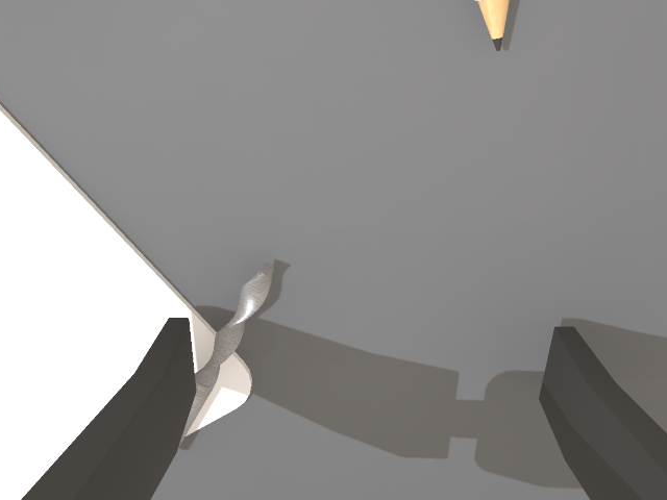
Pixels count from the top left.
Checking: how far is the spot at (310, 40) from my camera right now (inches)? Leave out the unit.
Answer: 5.1
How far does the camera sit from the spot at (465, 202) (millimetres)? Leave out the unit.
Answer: 145
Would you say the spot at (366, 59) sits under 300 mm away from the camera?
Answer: yes
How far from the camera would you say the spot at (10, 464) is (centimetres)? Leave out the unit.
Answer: 18.9
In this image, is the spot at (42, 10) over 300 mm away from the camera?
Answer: no
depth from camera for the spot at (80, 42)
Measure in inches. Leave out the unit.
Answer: 5.2
